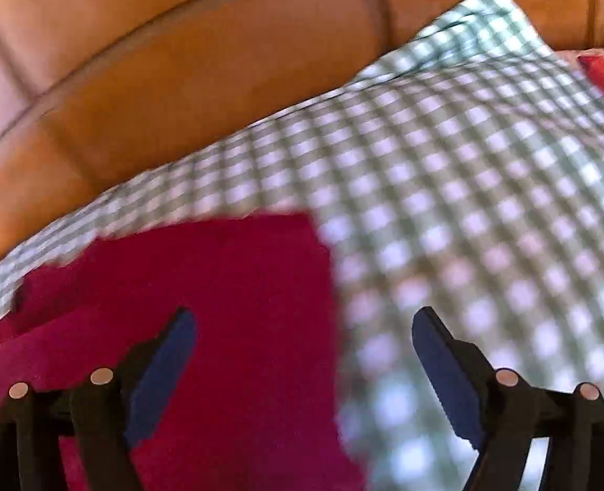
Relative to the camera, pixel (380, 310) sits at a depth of 17.1cm.
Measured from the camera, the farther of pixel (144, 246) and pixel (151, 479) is pixel (144, 246).
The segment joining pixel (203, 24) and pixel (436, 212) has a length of 27.4cm.
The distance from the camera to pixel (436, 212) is 19.6cm.
